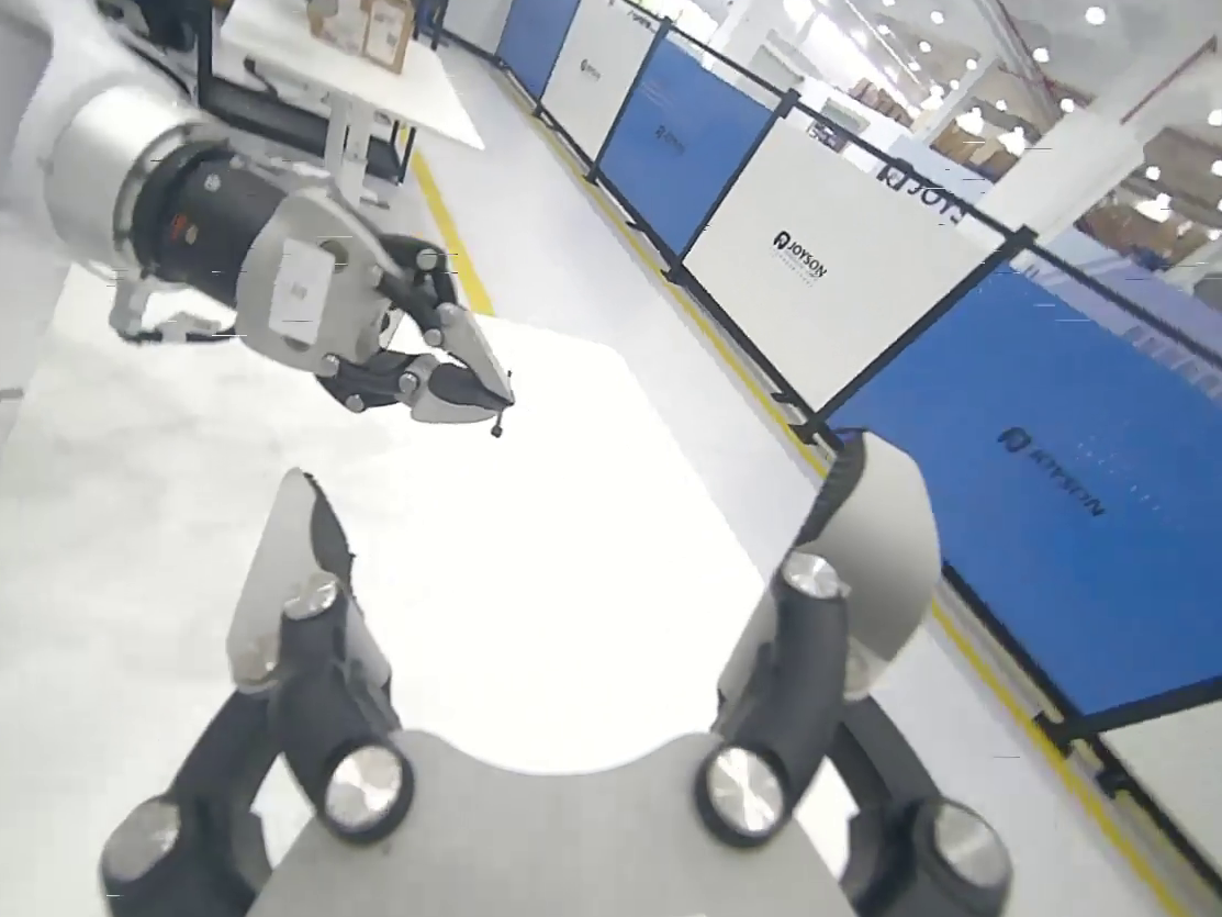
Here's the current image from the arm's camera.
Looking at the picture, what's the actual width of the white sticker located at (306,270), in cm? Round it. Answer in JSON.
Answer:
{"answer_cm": 2}
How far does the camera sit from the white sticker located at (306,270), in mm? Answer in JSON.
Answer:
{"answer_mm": 197}
